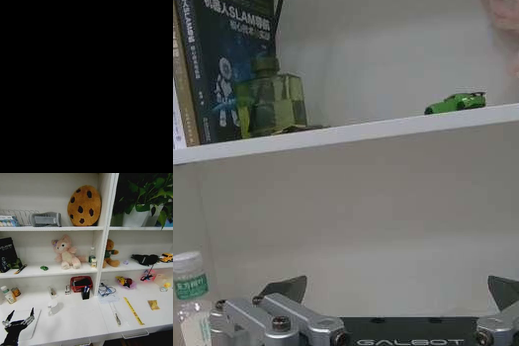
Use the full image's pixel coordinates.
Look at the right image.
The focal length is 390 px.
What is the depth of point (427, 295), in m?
0.703
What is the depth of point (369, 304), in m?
0.721
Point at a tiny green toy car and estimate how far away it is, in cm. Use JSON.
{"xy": [456, 102], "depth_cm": 47.6}
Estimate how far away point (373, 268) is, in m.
0.710
